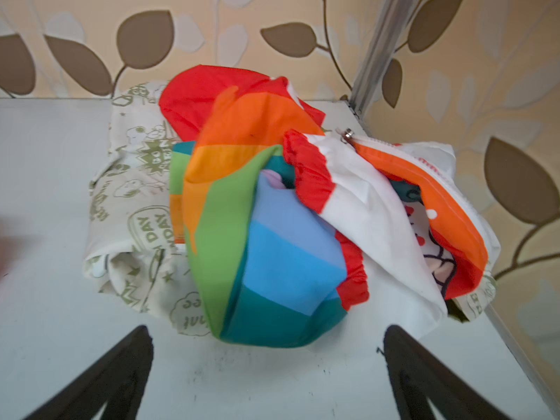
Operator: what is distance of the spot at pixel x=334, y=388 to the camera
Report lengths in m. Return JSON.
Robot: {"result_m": 0.209}
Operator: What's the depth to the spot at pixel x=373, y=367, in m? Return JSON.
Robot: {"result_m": 0.224}
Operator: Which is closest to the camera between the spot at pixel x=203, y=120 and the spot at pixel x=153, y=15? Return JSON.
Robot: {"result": "spot at pixel x=203, y=120"}
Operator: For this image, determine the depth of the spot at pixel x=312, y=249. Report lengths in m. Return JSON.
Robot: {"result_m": 0.150}
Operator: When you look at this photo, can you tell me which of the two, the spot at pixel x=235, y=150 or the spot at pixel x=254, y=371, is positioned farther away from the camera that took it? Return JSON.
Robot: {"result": "spot at pixel x=254, y=371"}
